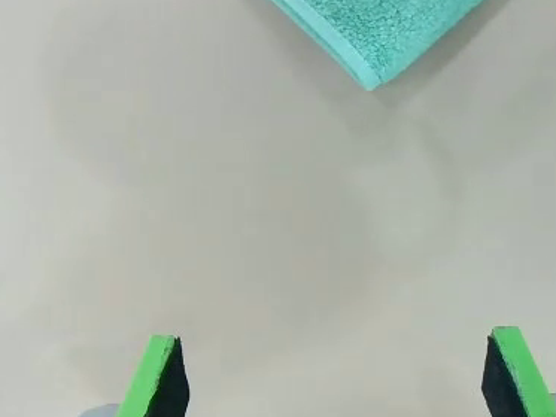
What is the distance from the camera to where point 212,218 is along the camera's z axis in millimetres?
299

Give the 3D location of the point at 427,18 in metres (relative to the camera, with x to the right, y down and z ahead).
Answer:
(0.076, -0.099, 0.263)

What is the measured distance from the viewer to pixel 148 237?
1.008ft

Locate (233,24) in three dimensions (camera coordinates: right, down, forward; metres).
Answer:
(-0.025, -0.098, 0.279)

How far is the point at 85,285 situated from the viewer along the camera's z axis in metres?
0.320

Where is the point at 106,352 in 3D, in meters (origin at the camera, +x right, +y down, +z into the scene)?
(-0.110, 0.091, 0.326)

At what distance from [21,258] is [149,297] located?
9.3cm

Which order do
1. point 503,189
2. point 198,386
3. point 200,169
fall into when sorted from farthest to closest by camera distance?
point 198,386 > point 200,169 > point 503,189

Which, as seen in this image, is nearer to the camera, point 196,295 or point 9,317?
point 196,295

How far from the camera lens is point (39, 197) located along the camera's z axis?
1.033ft

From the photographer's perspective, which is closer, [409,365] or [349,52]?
[349,52]

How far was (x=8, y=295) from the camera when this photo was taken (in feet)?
1.088

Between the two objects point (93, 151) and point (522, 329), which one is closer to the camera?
point (522, 329)

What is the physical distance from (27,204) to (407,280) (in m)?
0.234

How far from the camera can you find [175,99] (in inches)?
11.46

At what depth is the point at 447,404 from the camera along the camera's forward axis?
11.69 inches

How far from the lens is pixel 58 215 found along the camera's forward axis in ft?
1.032

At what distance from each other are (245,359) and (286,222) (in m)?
0.087

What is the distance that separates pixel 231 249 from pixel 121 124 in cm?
9.5

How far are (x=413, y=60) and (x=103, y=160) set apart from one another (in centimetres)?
18.2

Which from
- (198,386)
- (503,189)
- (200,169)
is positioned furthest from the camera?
(198,386)

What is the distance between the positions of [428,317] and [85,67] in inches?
9.56

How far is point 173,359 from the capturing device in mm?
132
